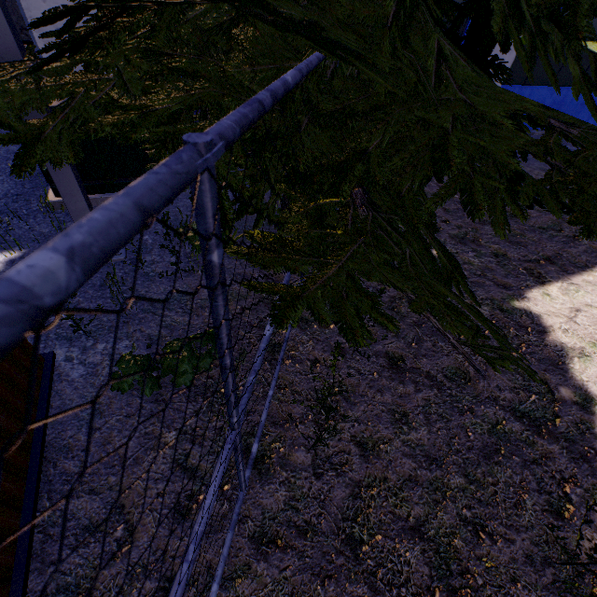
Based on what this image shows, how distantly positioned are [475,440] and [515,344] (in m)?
1.31

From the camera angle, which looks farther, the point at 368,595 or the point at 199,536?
the point at 368,595

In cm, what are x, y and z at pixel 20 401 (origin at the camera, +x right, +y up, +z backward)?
(-184, -68, -198)

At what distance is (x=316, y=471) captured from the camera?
82.8 inches

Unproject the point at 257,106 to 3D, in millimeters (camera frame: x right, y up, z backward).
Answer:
(-83, 390, -607)

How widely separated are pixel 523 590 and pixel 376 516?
901mm

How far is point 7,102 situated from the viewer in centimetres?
187

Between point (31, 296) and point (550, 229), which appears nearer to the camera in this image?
point (31, 296)

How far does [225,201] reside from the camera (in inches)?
89.1

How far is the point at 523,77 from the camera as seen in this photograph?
298 inches

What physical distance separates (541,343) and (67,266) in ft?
13.3

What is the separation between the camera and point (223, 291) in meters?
0.63

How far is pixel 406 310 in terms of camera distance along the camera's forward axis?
10.9 ft

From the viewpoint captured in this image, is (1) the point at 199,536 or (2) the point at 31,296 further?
(1) the point at 199,536

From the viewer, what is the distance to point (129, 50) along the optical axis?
7.30 ft

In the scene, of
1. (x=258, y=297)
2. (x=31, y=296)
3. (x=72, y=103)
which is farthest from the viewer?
(x=258, y=297)

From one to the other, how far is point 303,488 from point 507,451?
64.6 inches

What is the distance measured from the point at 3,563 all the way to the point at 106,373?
119cm

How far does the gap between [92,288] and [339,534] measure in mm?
3003

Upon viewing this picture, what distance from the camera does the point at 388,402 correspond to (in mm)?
2525

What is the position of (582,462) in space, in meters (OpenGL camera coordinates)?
(2.20, -1.27, -2.32)

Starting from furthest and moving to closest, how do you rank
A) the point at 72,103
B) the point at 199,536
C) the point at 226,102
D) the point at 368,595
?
the point at 72,103, the point at 368,595, the point at 226,102, the point at 199,536

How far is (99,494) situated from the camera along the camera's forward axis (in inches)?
74.4
